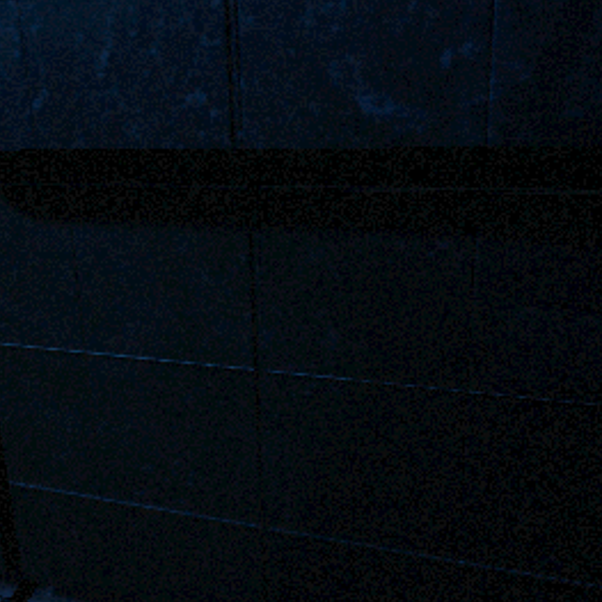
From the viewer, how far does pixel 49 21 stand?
2.30 m

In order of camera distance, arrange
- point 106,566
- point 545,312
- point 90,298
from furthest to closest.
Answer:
point 106,566
point 90,298
point 545,312

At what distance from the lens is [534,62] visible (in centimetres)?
220

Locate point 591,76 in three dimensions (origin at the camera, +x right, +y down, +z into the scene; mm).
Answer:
(779, -637, 2199)

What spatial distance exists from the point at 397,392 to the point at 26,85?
177cm

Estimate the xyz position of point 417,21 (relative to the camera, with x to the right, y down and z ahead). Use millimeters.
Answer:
(328, -823, 2183)

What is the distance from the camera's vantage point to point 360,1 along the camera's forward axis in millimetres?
2175

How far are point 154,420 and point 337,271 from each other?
1057 mm

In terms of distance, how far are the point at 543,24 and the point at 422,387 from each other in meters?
1.34

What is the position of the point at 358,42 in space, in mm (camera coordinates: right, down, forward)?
(164, -787, 2226)

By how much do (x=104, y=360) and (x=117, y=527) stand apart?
87 centimetres

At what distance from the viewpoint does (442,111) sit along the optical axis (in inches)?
89.9

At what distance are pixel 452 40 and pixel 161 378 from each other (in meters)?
1.73

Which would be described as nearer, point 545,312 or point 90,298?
point 545,312

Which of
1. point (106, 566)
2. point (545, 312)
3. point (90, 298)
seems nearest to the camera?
point (545, 312)

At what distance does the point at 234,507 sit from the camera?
3.28 m

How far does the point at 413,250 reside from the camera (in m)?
2.70

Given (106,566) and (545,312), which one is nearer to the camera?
(545,312)

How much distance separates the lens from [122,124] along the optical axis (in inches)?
95.4

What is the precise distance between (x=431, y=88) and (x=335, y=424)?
138cm

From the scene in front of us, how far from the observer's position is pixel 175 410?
3132 mm

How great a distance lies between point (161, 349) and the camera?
3.02 metres
